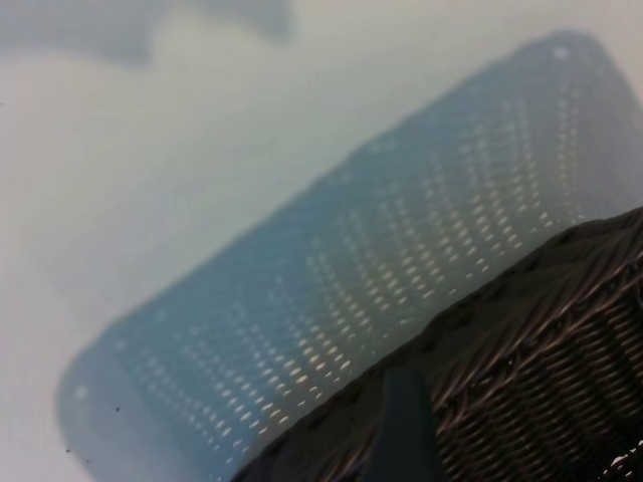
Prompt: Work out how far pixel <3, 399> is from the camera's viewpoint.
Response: Estimated at 22.0 cm.

